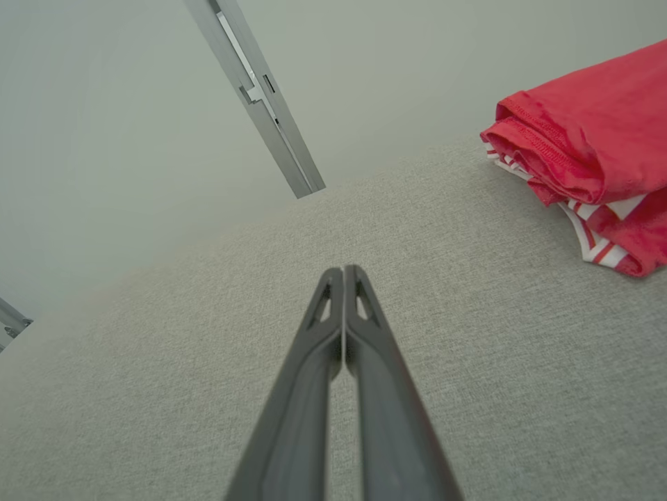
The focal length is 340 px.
Which has the larger distance to the camera, the garment @ (636, 131) or point (606, 424)? -> garment @ (636, 131)
distance from camera to point (152, 230), in centimetres? No need to be exact. -> 86
ok so point (523, 273) and point (309, 67), which one is further away from the camera in this shot -> point (309, 67)
